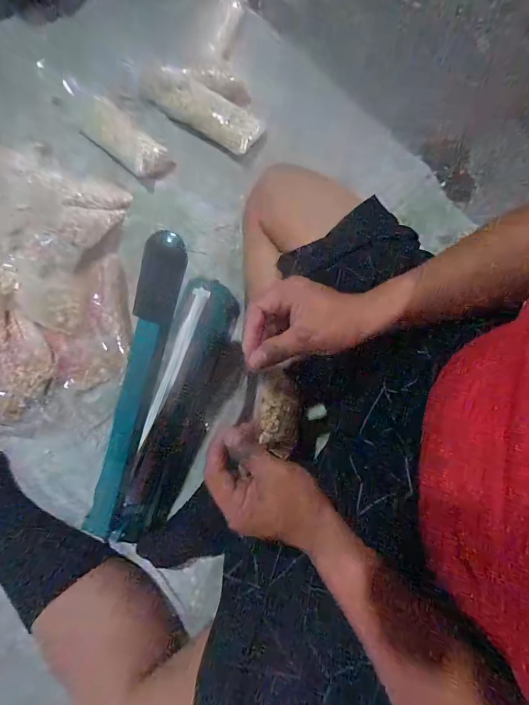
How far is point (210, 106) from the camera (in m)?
0.655
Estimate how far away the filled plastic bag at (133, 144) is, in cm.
65.6
